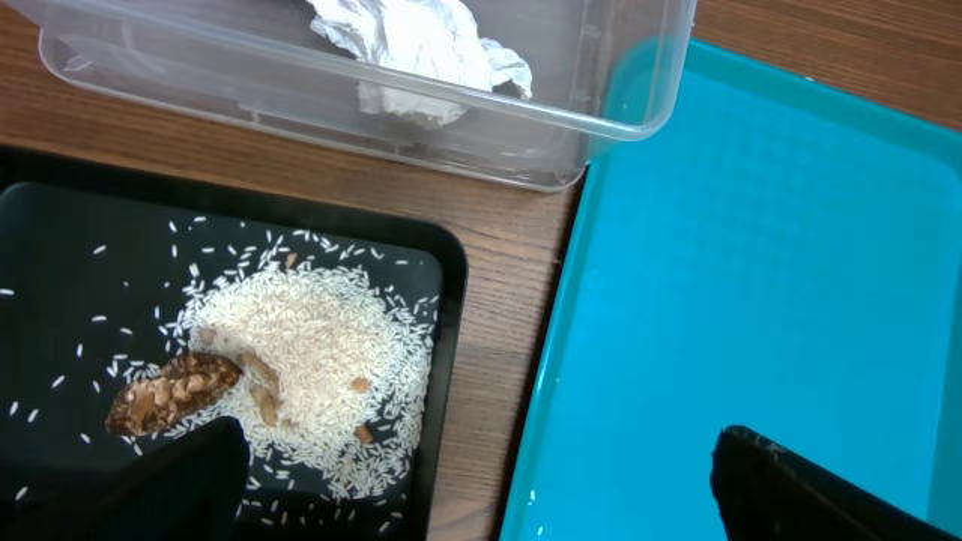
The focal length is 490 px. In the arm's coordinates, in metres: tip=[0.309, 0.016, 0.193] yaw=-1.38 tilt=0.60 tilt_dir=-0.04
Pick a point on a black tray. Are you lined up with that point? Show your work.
Black tray: pixel (78, 205)
Spot straight below the gripper: (429, 369)
Offset right in the image ≈ -0.195 m
Offset up in the image ≈ 0.091 m
Image right, in the arm's axes = (cos(yaw), sin(yaw)) = (cos(-1.38), sin(-1.38)) = (0.190, -0.982)
Image up, in the arm's axes = (-sin(yaw), cos(yaw)) = (0.982, 0.190)
Move = offset right * image right + offset up * image up = -0.195 * (0.190, -0.982) + 0.091 * (0.982, 0.190) = (0.052, 0.209) m
Target = tip + move = (0.309, 0.016) + (0.052, 0.209) = (0.361, 0.225) m
Distance to move = sqrt(0.052^2 + 0.209^2) = 0.215 m
Lined up (within 0.02 m)? 0.215 >= 0.02, so no
